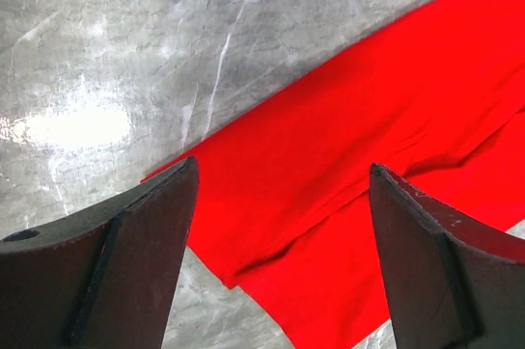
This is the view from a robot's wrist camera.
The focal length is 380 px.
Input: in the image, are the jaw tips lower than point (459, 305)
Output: no
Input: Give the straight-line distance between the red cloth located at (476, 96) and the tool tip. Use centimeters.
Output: 20.2
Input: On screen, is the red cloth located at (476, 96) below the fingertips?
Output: no
